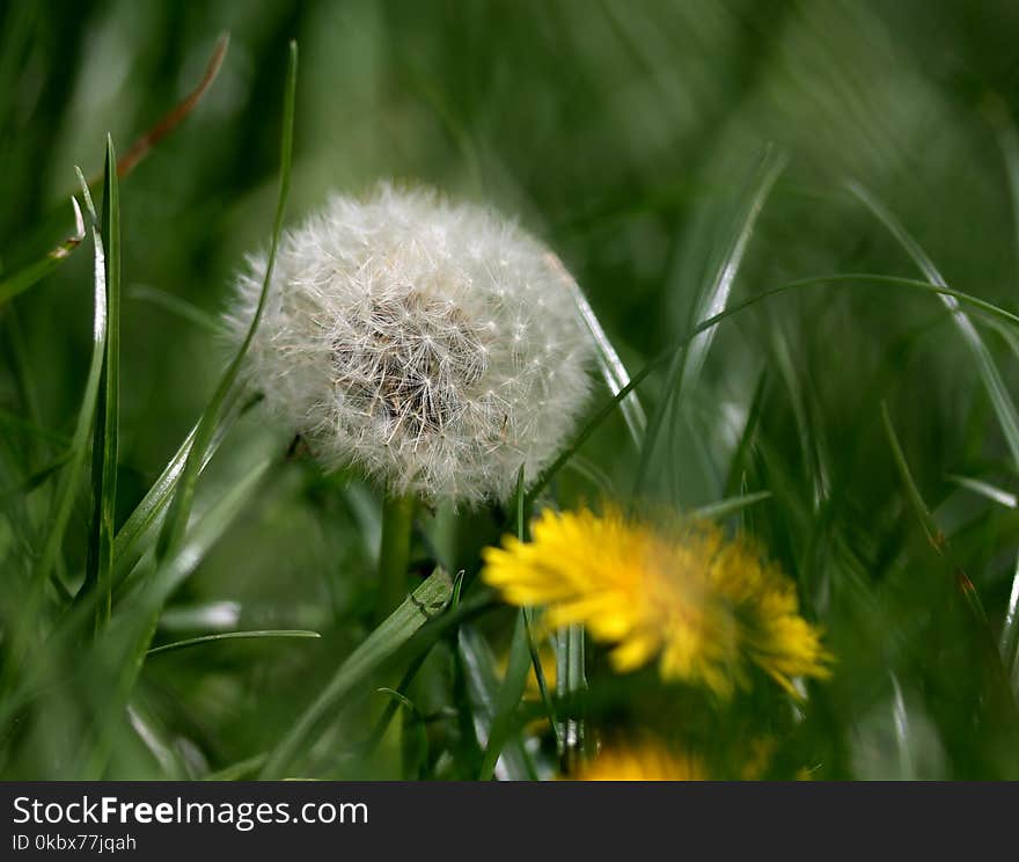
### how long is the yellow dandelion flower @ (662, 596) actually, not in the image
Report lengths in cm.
4 centimeters

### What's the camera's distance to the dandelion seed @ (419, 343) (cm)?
19 centimeters

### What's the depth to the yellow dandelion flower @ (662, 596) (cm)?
17 centimeters

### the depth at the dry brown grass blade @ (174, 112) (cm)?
25 centimeters

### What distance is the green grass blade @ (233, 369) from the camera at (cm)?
19 centimeters

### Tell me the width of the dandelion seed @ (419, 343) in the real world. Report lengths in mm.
44 millimeters

